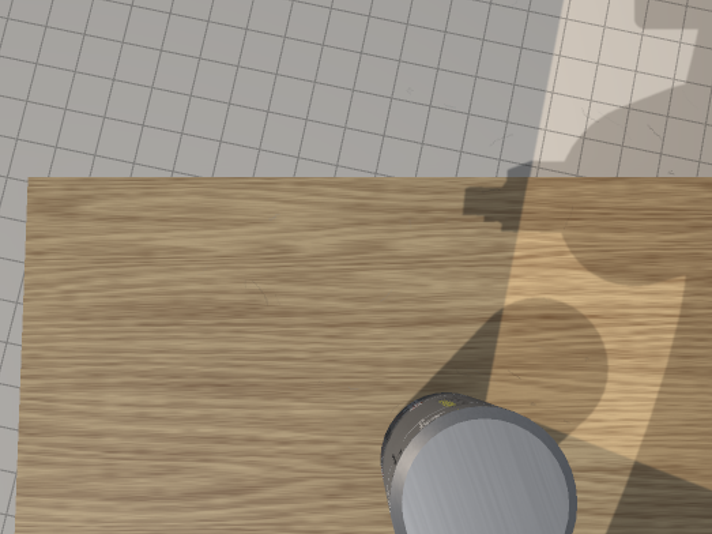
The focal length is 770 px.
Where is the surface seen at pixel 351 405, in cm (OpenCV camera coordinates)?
(-0.2, 7.0, 38.8)

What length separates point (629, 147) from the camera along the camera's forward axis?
40.4 cm

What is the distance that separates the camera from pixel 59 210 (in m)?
0.400

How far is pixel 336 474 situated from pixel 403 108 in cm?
19.2

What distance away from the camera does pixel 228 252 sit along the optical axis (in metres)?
0.397

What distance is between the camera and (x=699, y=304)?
39.3 cm

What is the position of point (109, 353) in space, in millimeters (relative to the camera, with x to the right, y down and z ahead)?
(-125, 44, 391)

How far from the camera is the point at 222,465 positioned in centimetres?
38.5

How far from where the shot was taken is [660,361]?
1.279 ft

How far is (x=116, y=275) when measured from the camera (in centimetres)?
39.6

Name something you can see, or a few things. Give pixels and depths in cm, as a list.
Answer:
- can (477, 495): 26.4 cm

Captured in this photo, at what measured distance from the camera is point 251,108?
407 millimetres
